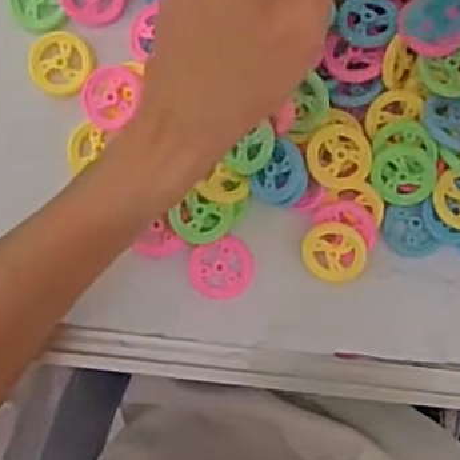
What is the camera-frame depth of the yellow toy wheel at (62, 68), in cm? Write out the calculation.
Edges: (62, 30), (62, 98)
Real size across the view ≈ 3.2 cm
Size in pixels = 98 - 30 = 68 px
Focal length ≈ 770 px
Distance from the camera = focal length * real size / size in pixels = 770 * 3.2 / 68 = 36.2 cm
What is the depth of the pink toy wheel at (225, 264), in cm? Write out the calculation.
Edges: (188, 268), (254, 268)
Real size across the view ≈ 3.1 cm
Size in pixels = 254 - 188 = 66 px
Distance from the camera = focal length * real size / size in pixels = 770 * 3.1 / 66 = 36.2 cm
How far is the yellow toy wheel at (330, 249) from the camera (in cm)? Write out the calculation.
Edges: (301, 251), (368, 251)
Real size across the view ≈ 3.1 cm
Size in pixels = 368 - 301 = 67 px
Distance from the camera = focal length * real size / size in pixels = 770 * 3.1 / 67 = 35.6 cm
